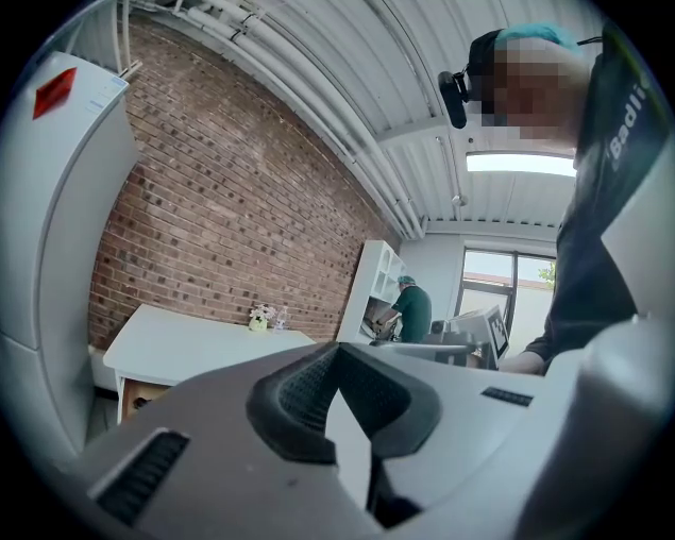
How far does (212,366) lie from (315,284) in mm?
1105

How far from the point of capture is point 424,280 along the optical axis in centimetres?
264.4

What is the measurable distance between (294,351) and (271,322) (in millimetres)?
1150

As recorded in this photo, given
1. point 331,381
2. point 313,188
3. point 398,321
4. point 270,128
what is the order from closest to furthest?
1. point 331,381
2. point 270,128
3. point 313,188
4. point 398,321

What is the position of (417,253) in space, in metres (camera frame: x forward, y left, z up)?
(2.836, -1.504, 0.309)

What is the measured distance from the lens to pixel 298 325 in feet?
4.666

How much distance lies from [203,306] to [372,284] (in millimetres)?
1527

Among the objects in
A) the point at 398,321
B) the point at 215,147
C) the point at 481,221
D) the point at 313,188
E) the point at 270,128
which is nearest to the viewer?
the point at 215,147

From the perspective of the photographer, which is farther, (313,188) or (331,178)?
(331,178)

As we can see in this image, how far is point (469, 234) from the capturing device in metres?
2.399

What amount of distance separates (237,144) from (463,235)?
342.5cm

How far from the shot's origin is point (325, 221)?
5.003ft

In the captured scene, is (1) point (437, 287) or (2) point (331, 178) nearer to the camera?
(2) point (331, 178)

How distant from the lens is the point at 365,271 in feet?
6.018

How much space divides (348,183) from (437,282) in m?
2.179

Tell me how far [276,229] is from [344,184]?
0.981 meters

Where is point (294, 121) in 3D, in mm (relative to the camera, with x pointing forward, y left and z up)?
(1077, 374, 1301)

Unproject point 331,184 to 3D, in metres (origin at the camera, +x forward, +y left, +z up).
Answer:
(1.512, 0.065, 0.871)

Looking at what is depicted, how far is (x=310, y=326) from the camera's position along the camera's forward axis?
1.545 m

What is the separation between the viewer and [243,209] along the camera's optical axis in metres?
0.953

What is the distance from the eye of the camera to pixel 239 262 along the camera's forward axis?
38.77 inches

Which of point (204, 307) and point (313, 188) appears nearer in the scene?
point (204, 307)

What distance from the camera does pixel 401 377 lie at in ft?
0.215
